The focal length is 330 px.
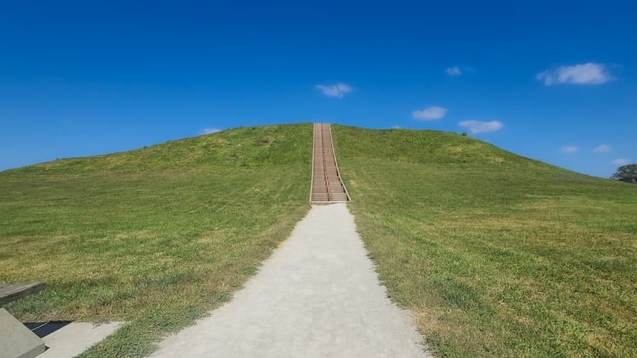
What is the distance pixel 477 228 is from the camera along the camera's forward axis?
13591mm

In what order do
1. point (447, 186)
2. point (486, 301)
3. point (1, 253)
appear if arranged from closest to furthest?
point (486, 301)
point (1, 253)
point (447, 186)

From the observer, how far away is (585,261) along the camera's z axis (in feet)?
28.0

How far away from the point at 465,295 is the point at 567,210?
16.9 metres

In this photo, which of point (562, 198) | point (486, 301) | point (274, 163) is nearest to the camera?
point (486, 301)

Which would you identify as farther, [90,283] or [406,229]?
[406,229]

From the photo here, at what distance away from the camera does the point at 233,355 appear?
14.1 ft

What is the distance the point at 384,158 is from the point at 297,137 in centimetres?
1543

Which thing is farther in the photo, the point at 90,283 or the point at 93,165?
the point at 93,165

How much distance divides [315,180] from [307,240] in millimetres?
19710

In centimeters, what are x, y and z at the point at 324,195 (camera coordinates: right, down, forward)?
(53, 129, 2586)

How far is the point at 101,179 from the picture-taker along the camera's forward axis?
35.3 meters

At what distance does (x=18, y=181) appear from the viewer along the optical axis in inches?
1383

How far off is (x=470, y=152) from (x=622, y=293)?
139 feet

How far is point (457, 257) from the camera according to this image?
9.03m

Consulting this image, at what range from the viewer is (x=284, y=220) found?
1581 cm

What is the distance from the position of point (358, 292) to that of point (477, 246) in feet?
19.2

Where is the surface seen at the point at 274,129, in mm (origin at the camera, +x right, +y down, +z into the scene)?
(-7429, -8606, 57906)

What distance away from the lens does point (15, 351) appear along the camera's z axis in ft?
14.2

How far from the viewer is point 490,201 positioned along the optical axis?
22.0 metres

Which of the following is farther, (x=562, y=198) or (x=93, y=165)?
(x=93, y=165)

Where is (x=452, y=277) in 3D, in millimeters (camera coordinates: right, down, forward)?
(3047, 2240, 7292)

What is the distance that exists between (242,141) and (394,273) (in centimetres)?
4706
